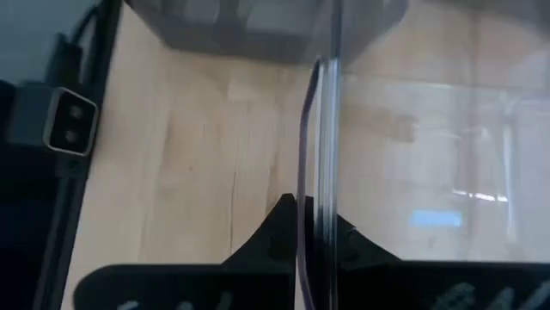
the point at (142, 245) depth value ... 22.9 centimeters
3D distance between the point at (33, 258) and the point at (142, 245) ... 8.4 centimeters
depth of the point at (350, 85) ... 25.5 centimeters
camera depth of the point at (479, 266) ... 3.8 centimeters
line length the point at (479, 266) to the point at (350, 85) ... 23.5 centimeters
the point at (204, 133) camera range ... 24.2 centimeters
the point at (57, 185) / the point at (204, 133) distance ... 12.8 centimeters
